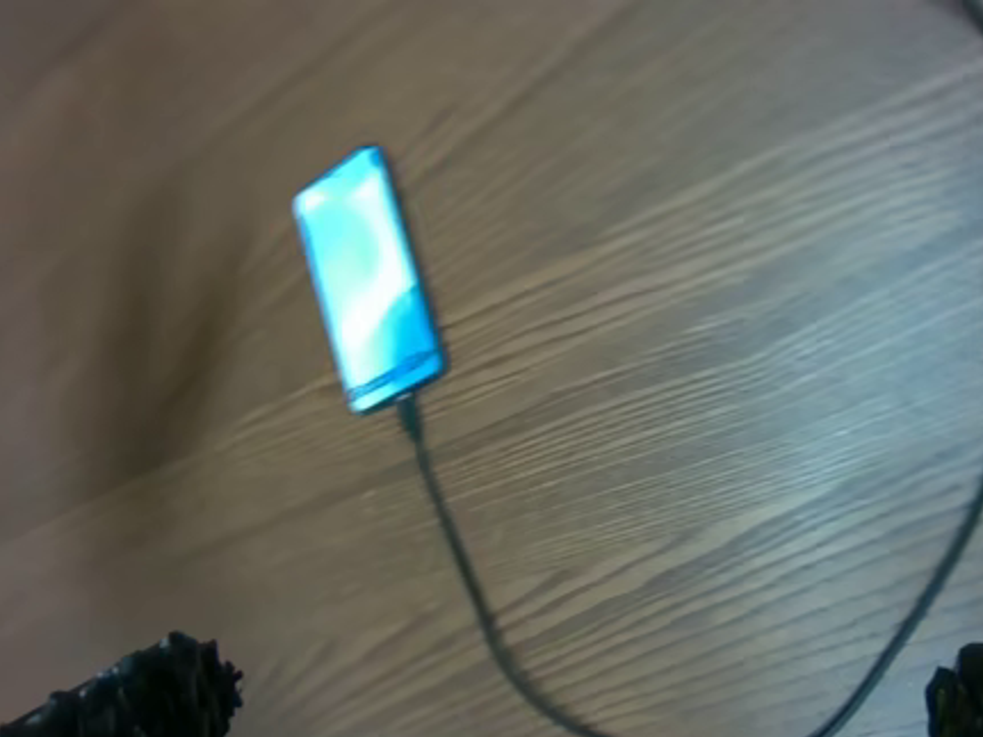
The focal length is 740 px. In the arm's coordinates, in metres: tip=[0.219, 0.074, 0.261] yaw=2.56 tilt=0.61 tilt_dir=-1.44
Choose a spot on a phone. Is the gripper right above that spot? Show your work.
Phone: at (347, 208)
Going straight down, the gripper lands at: (838, 495)
Error right in the picture ≈ -0.297 m
Error up in the picture ≈ 0.166 m
Picture right, in the arm's axes = (cos(yaw), sin(yaw)) = (cos(2.56), sin(2.56)) = (-0.836, 0.549)
Picture up, in the arm's axes = (-sin(yaw), cos(yaw)) = (-0.549, -0.836)
Move = error right × picture right + error up × picture up = -0.297 × (-0.836, 0.549) + 0.166 × (-0.549, -0.836) = (0.157, -0.302) m
New position = tip + move = (0.219, 0.074) + (0.157, -0.302) = (0.376, -0.228) m
Distance to move = √(0.157² + (-0.302)²) = 0.340 m
Lined up (within 0.02 m)? 0.340 ≥ 0.02, so no
